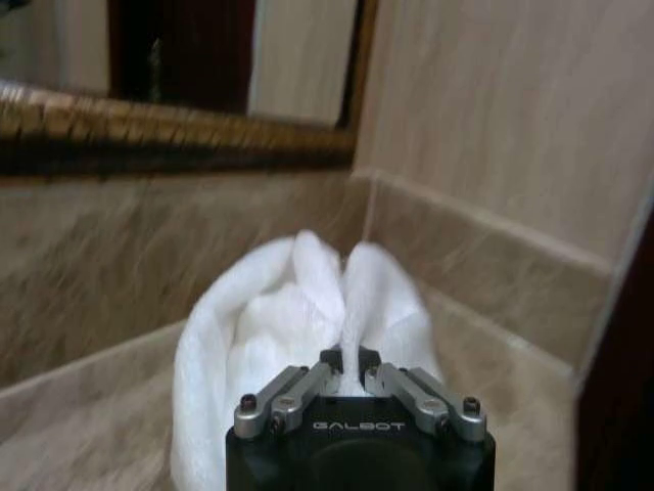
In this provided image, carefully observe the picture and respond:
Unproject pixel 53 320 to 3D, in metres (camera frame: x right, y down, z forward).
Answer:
(-0.228, 0.043, 0.274)

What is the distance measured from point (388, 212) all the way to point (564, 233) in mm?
257

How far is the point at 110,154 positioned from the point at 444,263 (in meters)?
0.45

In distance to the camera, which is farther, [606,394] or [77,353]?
[606,394]

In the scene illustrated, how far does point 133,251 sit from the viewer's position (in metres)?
0.31

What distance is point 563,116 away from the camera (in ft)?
1.46

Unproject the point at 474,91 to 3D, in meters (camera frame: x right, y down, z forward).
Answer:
(0.219, -0.181, 0.505)

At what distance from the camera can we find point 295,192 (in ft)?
1.49

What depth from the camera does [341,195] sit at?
533 mm

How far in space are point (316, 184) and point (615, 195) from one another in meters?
0.39

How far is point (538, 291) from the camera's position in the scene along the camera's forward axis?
0.46m

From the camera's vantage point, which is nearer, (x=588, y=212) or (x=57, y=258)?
(x=57, y=258)

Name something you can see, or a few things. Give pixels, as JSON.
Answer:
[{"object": "towel", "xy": [297, 327]}]

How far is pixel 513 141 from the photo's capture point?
0.48 meters

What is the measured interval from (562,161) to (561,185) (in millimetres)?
25

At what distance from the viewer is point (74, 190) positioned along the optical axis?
26.5 centimetres

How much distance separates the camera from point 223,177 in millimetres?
364

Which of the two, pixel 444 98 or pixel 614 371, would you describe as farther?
pixel 444 98
